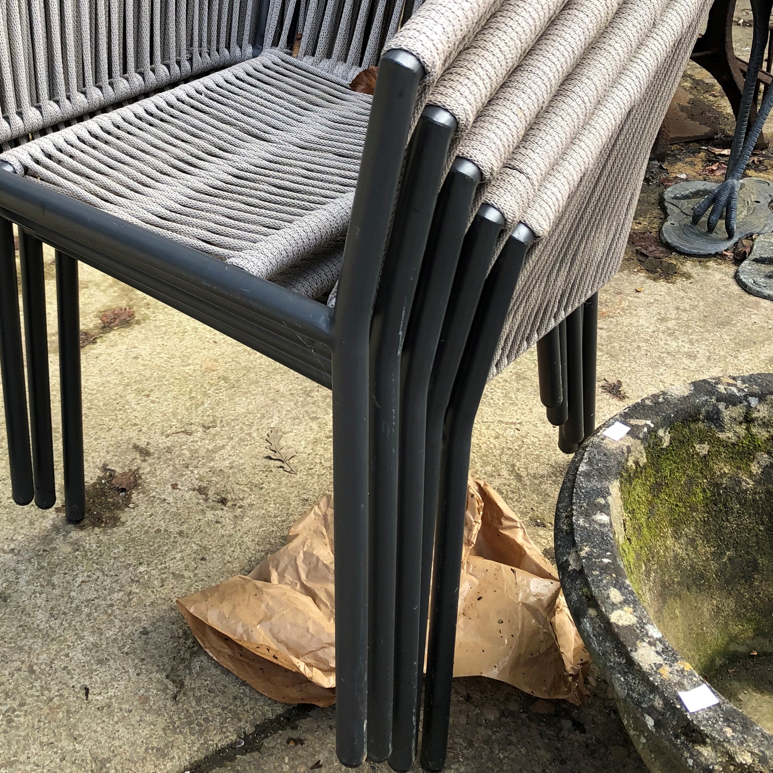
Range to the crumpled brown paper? 1.7 m
